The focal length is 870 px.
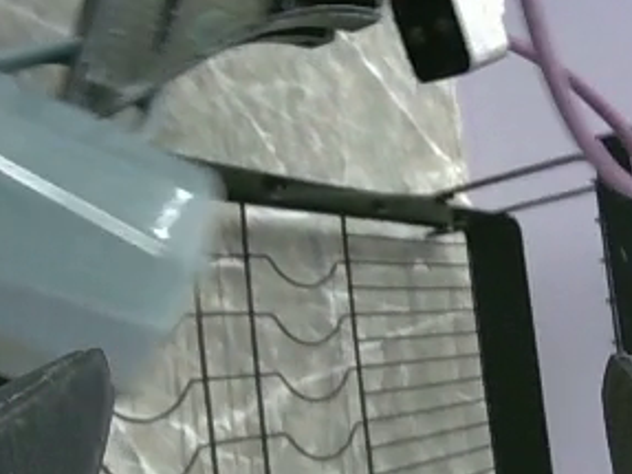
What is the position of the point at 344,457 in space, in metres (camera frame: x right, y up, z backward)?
(0.019, -0.146, -0.572)

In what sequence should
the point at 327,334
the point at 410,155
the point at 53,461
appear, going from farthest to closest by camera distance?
the point at 410,155
the point at 327,334
the point at 53,461

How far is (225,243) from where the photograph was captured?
535 mm

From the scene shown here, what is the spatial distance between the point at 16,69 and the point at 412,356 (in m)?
0.41

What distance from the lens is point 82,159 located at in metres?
0.25

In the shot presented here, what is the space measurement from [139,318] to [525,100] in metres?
0.55

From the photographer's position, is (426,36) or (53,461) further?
(426,36)

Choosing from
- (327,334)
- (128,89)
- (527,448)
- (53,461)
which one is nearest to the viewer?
(53,461)

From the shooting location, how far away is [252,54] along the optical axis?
586mm

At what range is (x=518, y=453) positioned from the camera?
2.134 ft

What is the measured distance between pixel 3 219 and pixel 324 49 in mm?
437

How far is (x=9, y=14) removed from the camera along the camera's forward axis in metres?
0.46

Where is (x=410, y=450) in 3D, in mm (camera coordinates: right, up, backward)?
(69, -155, -621)

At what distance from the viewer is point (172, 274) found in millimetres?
248

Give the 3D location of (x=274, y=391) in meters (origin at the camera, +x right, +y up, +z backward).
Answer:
(-0.025, -0.096, -0.539)

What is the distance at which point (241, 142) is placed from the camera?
0.56 m

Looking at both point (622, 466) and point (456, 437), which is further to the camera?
point (456, 437)

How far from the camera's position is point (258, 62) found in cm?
59.0

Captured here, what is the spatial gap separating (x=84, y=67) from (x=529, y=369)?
0.45 meters

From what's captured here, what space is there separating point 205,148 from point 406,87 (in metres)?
0.23

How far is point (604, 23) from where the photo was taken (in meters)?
0.69

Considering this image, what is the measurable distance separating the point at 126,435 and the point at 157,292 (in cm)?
23.5

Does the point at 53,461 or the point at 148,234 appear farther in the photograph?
the point at 148,234
